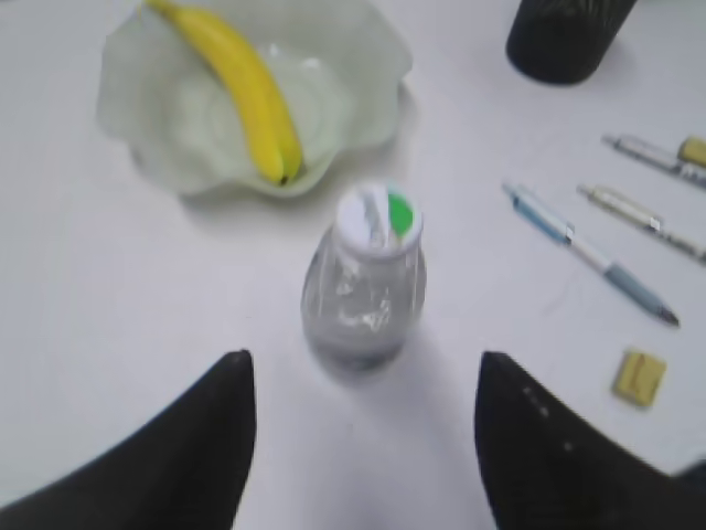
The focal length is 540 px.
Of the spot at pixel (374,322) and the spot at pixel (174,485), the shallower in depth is the spot at pixel (174,485).
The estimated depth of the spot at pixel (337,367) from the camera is 13.1in.
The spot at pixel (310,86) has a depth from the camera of 16.9in.
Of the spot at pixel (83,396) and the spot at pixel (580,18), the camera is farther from the spot at pixel (580,18).
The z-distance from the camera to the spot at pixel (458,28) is 18.3in.
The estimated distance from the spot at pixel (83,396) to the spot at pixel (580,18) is 16.2in.
